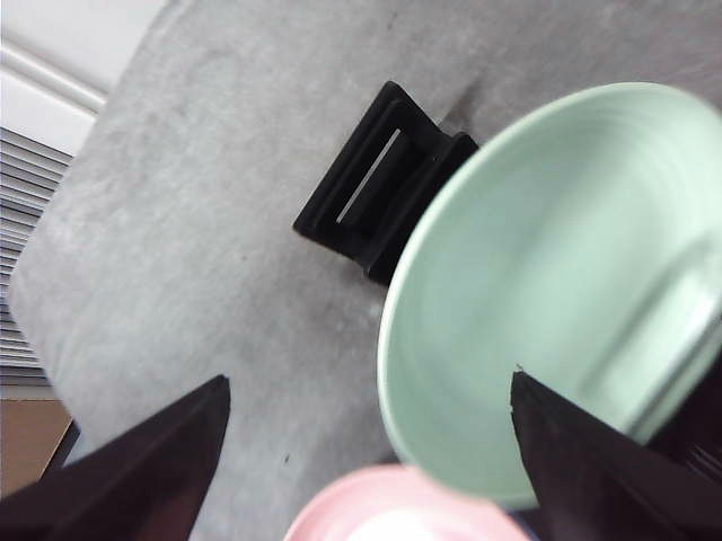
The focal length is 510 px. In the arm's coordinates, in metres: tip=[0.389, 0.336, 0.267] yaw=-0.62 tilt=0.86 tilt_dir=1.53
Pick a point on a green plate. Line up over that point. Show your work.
Green plate: pixel (562, 262)
Going straight down, the gripper lands at: (570, 419)
Offset right in the picture: about 0.021 m
Offset up in the picture: about 0.070 m
Picture right, in the arm's axes = (cos(yaw), sin(yaw)) = (cos(-0.62), sin(-0.62)) = (0.814, -0.581)
Picture up, in the arm's axes = (-sin(yaw), cos(yaw)) = (0.581, 0.814)
Move = offset right * picture right + offset up * picture up = 0.021 * (0.814, -0.581) + 0.070 * (0.581, 0.814) = (0.058, 0.045) m
Target = tip + move = (0.389, 0.336) + (0.058, 0.045) = (0.447, 0.381) m
Length of the move = sqrt(0.058^2 + 0.045^2) = 0.073 m
Lined up before moving (within 0.02 m)? 0.073 >= 0.02, so no
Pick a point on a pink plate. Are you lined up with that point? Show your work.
Pink plate: pixel (379, 502)
Going straight down, the gripper lands at: (570, 419)
Offset right in the picture: about -0.123 m
Offset up in the picture: about -0.053 m
Picture right, in the arm's axes = (cos(yaw), sin(yaw)) = (cos(-0.62), sin(-0.62)) = (0.814, -0.581)
Picture up, in the arm's axes = (-sin(yaw), cos(yaw)) = (0.581, 0.814)
Move = offset right * picture right + offset up * picture up = -0.123 * (0.814, -0.581) + (-0.053) * (0.581, 0.814) = (-0.131, 0.028) m
Target = tip + move = (0.389, 0.336) + (-0.131, 0.028) = (0.258, 0.364) m
Length of the move = sqrt((-0.131)^2 + 0.028^2) = 0.134 m
Lined up (within 0.02 m)? 0.134 >= 0.02, so no
